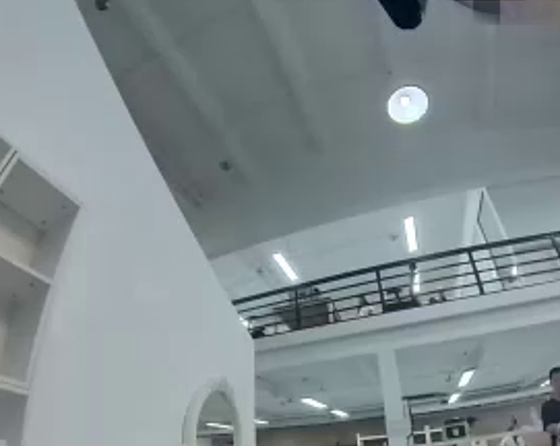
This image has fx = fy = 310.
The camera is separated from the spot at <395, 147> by 509 cm.
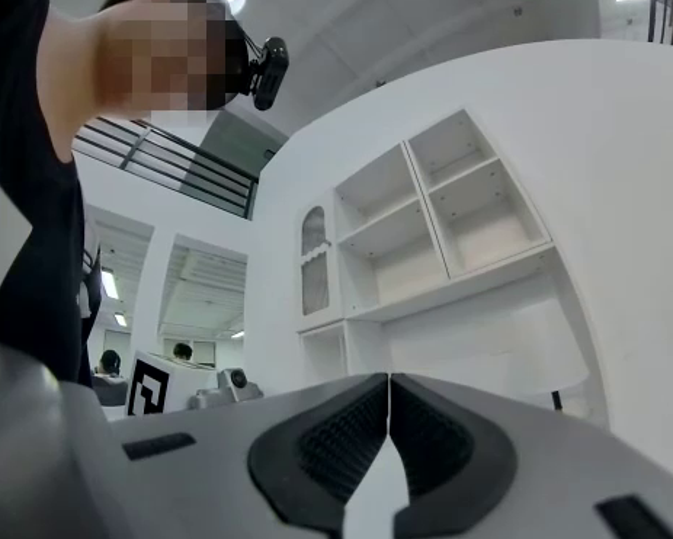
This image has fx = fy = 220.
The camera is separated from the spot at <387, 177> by 94 cm.
